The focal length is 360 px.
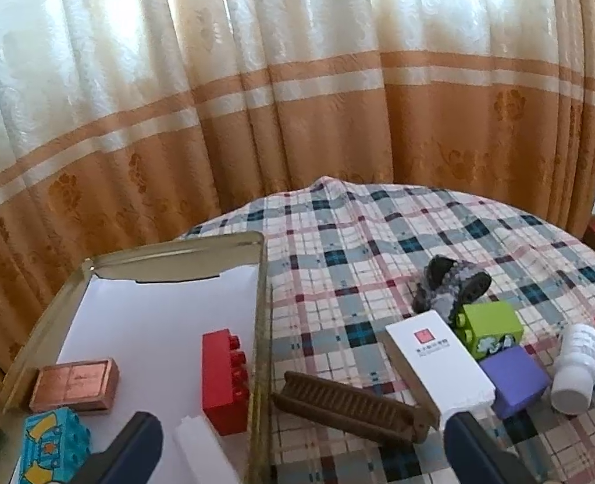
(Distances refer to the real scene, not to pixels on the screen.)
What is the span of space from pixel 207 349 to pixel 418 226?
266mm

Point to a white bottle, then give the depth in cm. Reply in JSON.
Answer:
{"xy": [575, 375], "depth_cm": 15.9}

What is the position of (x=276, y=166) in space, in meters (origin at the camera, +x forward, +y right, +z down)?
(0.627, -0.037, -0.136)

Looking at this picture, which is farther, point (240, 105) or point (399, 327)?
point (240, 105)

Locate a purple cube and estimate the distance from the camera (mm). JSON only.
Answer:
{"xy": [516, 387], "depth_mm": 173}

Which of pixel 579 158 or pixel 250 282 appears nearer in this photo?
pixel 250 282

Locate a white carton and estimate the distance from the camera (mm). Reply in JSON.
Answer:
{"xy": [437, 366], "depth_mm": 192}

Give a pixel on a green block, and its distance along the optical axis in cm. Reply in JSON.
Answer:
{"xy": [490, 325], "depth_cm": 20.6}

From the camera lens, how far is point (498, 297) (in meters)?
0.268

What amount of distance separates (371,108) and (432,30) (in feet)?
0.808

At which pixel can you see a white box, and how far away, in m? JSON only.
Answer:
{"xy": [207, 459], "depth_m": 0.137}

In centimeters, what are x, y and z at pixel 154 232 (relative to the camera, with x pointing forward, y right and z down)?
(65.0, -27.4, -2.7)

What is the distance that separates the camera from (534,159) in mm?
660

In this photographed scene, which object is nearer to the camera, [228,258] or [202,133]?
[228,258]

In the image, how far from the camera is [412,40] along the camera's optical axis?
53.0cm

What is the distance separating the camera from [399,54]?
551mm

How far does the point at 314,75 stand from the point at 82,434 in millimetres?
575

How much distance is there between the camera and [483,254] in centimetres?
32.0

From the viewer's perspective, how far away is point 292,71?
21.46 inches

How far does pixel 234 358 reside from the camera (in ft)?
0.686

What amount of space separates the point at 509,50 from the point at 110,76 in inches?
31.09

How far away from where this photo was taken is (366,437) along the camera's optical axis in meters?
0.181

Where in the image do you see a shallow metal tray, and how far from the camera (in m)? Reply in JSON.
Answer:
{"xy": [257, 360], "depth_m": 0.189}
